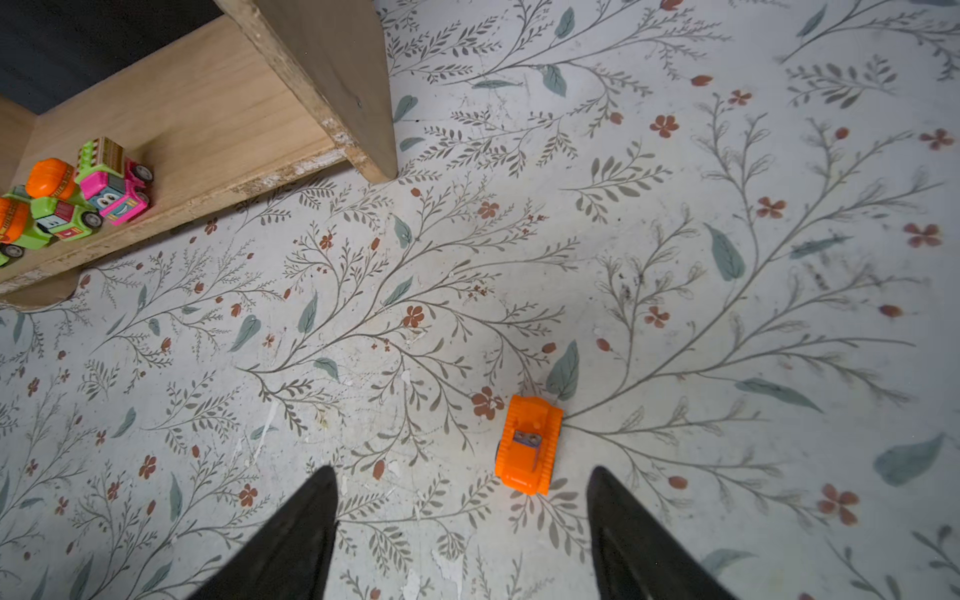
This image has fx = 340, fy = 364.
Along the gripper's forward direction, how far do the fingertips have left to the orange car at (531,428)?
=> Estimated 6.3 cm.
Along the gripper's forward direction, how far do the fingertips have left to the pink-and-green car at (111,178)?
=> Estimated 18.5 cm.
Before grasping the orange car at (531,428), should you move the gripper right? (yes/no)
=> Yes
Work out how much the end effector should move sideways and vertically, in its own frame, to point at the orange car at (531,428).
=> To center the orange car at (531,428) on the tool axis, the gripper moves 3.7 cm to the right and 5.0 cm down.
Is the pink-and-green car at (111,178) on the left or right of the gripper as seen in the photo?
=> I'd say left.
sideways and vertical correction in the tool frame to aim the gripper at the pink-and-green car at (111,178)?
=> It's 24.3 cm to the left and 4.8 cm up.
